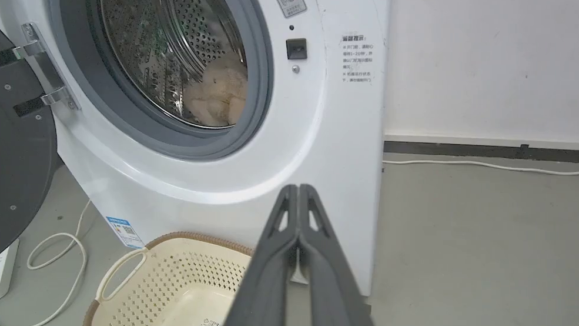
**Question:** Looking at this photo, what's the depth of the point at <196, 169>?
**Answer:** 19.3 in

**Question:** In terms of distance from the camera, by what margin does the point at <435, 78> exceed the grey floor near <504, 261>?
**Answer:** 7.5 in

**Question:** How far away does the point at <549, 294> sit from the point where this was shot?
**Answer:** 20.2 in

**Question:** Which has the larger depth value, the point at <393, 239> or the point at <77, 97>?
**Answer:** the point at <393, 239>

